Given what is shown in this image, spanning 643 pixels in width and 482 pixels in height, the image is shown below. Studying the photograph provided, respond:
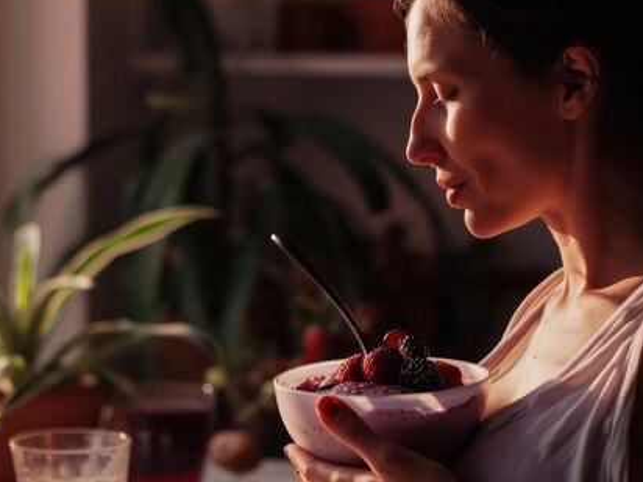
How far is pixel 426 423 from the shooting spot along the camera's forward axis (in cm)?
107

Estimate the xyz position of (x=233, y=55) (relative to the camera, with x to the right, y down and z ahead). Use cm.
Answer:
(-17, -36, 282)

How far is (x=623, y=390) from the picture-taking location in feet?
3.29

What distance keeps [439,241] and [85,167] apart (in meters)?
0.69

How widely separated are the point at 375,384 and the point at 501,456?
11cm

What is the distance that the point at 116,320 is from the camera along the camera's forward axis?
273cm

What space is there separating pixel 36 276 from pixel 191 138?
0.36 meters

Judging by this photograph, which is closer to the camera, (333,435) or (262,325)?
(333,435)

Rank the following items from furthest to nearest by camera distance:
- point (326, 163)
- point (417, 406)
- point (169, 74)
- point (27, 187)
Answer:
point (326, 163) > point (169, 74) > point (27, 187) > point (417, 406)

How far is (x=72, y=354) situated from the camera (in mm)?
2435

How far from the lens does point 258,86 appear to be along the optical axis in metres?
3.17

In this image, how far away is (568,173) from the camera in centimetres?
110

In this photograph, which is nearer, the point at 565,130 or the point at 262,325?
the point at 565,130

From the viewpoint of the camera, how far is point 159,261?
2388 millimetres

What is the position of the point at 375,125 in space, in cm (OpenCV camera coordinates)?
(12, -27, 335)

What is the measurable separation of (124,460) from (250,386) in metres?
0.44

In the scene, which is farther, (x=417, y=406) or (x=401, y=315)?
(x=401, y=315)

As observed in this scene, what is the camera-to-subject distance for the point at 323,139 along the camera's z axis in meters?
2.51

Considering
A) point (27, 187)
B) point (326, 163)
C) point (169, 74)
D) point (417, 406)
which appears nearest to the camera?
point (417, 406)

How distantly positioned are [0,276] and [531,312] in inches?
54.9

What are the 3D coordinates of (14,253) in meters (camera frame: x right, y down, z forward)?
(-0.52, 0.02, 2.44)

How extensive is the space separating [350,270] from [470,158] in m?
1.34

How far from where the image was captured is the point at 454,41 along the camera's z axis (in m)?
1.08
